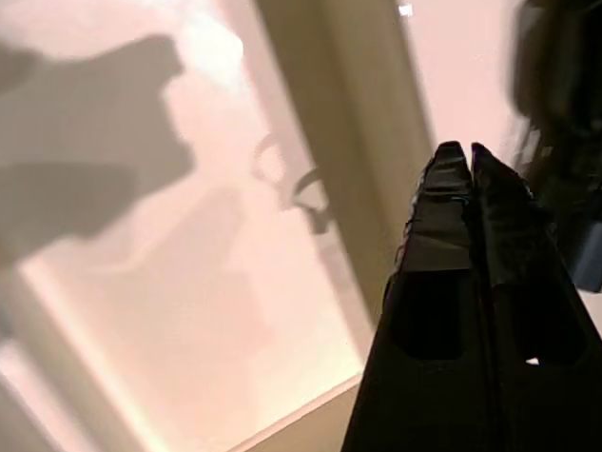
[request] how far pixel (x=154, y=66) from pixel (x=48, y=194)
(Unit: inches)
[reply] about 2.7 inches
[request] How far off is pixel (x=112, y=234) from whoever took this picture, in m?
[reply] about 0.283 meters
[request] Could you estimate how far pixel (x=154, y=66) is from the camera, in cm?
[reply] about 25.9 centimeters
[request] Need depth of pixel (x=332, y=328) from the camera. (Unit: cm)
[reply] about 33.7 centimeters
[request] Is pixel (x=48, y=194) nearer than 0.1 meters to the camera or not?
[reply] no
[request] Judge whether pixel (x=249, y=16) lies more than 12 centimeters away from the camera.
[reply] yes
